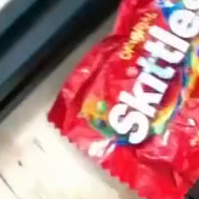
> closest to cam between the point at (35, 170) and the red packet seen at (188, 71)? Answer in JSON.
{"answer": "red packet seen at (188, 71)"}
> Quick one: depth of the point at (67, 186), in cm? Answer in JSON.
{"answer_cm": 15}
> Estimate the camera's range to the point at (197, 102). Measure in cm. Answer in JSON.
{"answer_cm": 13}
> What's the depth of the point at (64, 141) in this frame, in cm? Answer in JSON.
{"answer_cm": 15}
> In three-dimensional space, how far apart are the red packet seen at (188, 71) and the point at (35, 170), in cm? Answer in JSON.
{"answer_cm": 7}
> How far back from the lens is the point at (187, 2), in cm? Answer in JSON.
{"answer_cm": 13}
